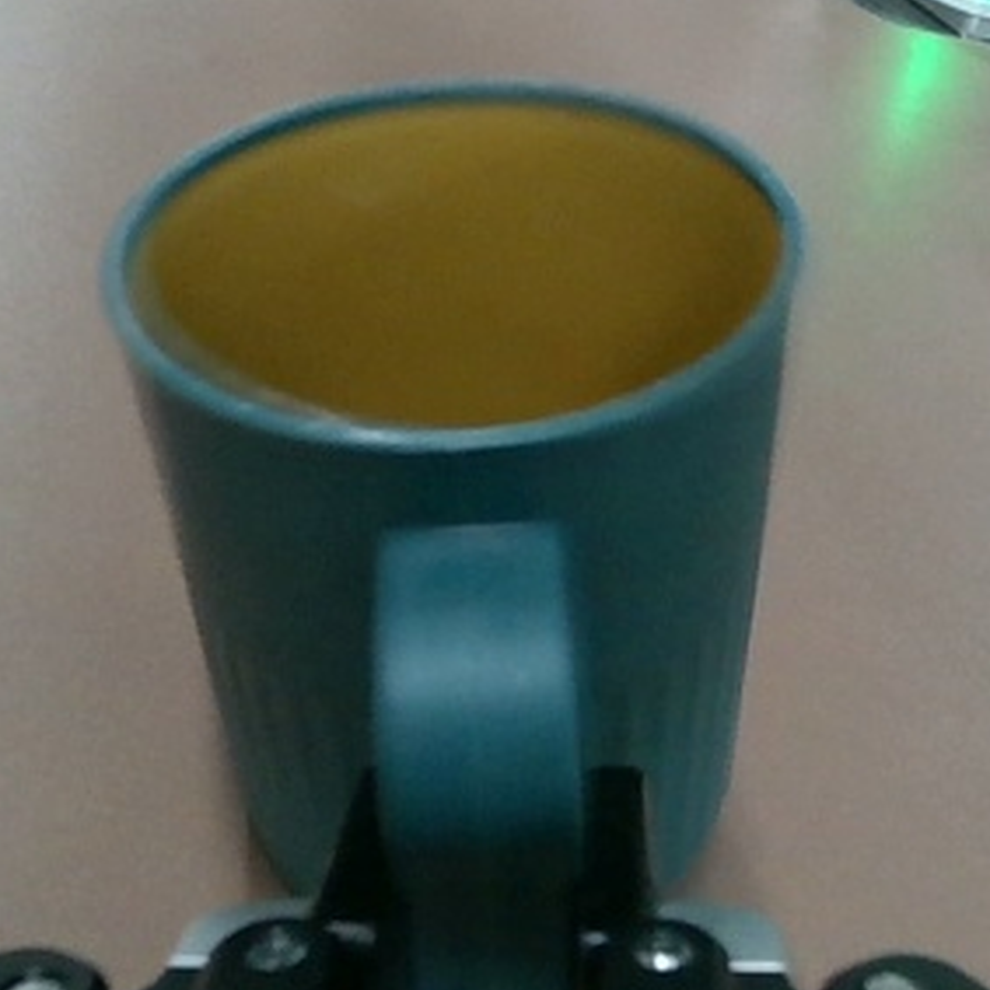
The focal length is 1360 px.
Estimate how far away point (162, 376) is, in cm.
14.6
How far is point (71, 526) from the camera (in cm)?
25.0
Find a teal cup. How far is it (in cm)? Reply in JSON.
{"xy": [453, 334], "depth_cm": 20.2}
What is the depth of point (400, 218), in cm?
19.3
